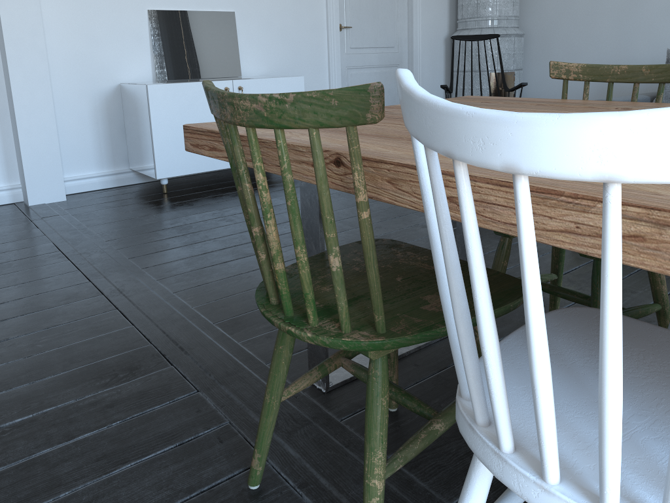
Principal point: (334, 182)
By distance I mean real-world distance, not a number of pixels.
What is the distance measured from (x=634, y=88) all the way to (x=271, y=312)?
3.92ft

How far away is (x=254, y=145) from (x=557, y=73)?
1.16 meters

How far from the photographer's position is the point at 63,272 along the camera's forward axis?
248 cm

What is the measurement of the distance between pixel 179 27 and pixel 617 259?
4.25 metres

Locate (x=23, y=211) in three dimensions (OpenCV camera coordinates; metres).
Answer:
(-1.91, 0.18, 3.53)

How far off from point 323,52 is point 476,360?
15.3ft

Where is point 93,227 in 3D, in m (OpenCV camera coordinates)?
(-1.32, 0.24, 3.14)

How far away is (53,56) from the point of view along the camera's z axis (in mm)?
3806

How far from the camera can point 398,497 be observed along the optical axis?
1139 millimetres

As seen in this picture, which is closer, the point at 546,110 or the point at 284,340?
the point at 284,340

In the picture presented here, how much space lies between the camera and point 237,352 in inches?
68.2

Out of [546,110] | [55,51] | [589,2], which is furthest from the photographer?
[589,2]

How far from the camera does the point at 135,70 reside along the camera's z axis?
414 centimetres

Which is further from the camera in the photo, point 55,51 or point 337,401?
point 55,51

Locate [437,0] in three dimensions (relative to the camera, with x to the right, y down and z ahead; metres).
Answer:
(1.04, -1.86, 5.87)

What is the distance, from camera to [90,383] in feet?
5.23

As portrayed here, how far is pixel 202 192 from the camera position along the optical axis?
389 cm

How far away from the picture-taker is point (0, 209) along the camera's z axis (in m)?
3.61

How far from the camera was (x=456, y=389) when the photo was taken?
59.3 inches

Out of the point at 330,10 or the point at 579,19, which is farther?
the point at 579,19

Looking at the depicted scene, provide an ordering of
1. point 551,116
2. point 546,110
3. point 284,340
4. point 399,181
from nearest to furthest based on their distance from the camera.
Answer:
point 551,116
point 399,181
point 284,340
point 546,110

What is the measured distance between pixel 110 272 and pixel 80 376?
2.81 feet

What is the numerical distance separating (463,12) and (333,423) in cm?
507
